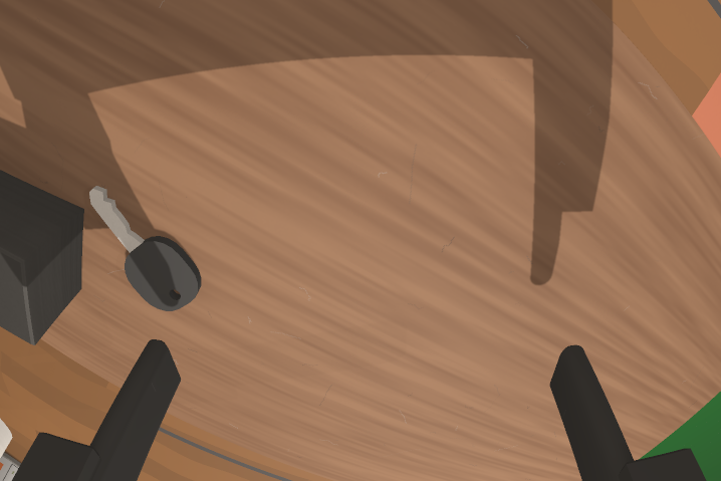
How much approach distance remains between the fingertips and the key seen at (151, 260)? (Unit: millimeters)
19
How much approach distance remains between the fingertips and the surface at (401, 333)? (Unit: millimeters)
24
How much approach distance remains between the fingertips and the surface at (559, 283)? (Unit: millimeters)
26
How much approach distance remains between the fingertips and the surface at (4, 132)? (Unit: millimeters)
21
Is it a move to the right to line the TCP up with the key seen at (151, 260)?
nope
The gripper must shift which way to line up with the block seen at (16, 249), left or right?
left
